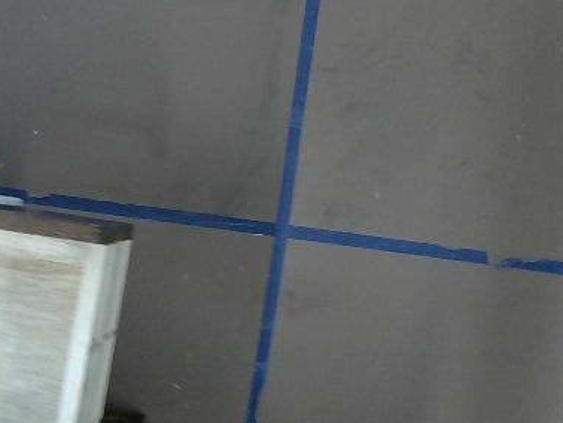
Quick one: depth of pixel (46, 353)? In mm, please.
It's about 395 mm away.
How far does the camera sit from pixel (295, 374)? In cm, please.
Looks like 52.1 cm.
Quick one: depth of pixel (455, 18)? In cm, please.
49.4 cm, roughly.
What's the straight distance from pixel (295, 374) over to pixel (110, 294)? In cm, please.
Roughly 19.4 cm in a straight line.
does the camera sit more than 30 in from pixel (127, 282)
nope
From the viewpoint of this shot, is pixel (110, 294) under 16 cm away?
nope
